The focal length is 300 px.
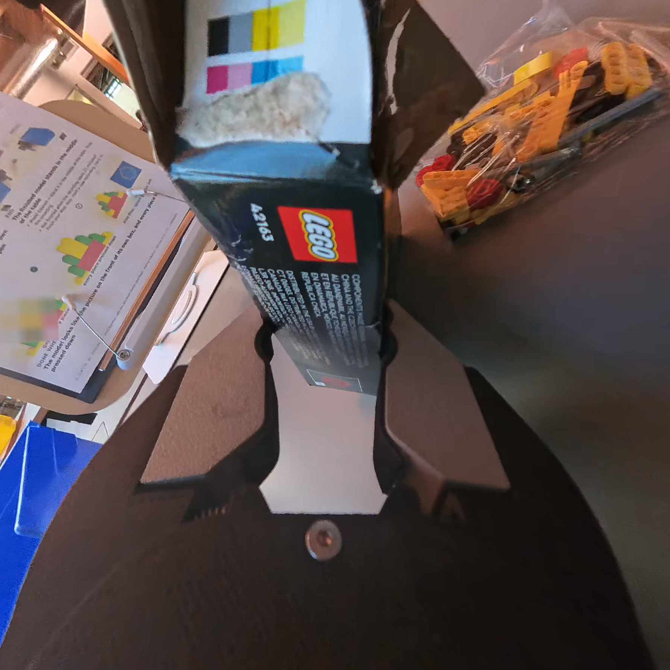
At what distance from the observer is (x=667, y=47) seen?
145 millimetres

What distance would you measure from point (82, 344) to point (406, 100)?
1.272 feet

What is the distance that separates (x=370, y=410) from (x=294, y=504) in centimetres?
7.3

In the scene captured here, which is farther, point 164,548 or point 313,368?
point 313,368

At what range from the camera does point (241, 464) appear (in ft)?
0.220

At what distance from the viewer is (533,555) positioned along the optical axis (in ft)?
0.174

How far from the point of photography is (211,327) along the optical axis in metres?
0.386

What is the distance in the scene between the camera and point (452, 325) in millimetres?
164

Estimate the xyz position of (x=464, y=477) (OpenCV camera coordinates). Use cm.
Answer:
(2.7, 3.0, 6.4)

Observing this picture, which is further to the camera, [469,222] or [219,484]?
[469,222]

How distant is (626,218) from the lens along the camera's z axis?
5.17 inches

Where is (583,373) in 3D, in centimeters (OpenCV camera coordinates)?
(9.5, 1.5, 11.9)

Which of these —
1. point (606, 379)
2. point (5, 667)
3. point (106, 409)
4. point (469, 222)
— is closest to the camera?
point (5, 667)

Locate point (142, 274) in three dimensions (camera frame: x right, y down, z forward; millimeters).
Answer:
(-228, -71, 347)

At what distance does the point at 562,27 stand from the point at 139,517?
1.098ft

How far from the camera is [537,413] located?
0.405 ft

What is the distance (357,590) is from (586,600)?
3.6 centimetres

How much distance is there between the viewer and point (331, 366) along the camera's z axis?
0.423 ft

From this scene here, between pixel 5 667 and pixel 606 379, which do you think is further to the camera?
pixel 606 379

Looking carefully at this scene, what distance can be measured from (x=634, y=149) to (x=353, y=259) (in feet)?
0.548

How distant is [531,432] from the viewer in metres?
0.074

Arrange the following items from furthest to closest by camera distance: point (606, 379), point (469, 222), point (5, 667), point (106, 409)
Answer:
point (106, 409) → point (469, 222) → point (606, 379) → point (5, 667)
